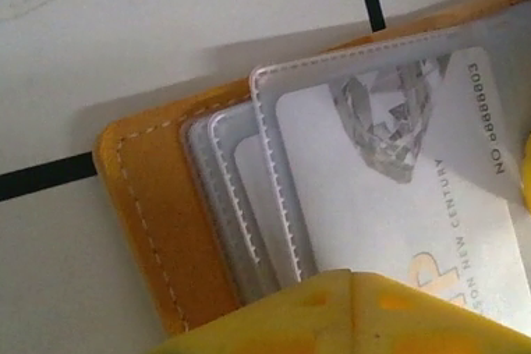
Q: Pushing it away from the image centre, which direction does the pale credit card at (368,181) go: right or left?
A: right
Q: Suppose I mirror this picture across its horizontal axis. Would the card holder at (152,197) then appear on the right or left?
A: left
